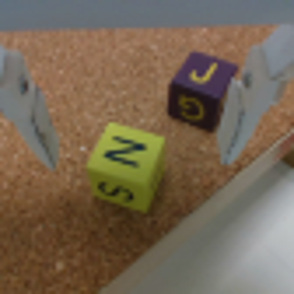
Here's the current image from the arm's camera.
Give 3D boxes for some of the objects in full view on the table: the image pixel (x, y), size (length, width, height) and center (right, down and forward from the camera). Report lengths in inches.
- yellow-green letter cube: [127, 166]; [1.4, 1.3, 1.4]; [-0.4, 0.5, 8.6] in
- purple letter cube: [201, 82]; [1.5, 1.4, 1.4]; [1.5, -1.5, 10.1] in

